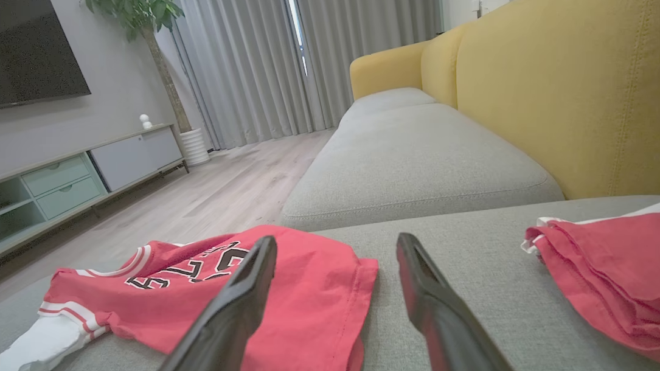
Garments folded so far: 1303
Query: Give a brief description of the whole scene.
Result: A gripper with two dark fingers is positioned over a grey and yellow sofa in a living room, with a red and white garment lying in front of it and folded red fabric to the right. In the background are a low cabinet, a wall-mounted screen, a potted plant and long grey curtains.
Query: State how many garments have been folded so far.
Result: 1303 garments
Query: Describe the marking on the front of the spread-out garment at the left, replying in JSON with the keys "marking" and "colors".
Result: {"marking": "large block lettering", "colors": ["black", "white"]}
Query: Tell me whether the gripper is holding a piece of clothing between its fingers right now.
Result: No, the fingers are open and empty.
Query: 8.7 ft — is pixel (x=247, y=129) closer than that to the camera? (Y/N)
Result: N
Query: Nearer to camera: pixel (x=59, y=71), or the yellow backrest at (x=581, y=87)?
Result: the yellow backrest at (x=581, y=87)
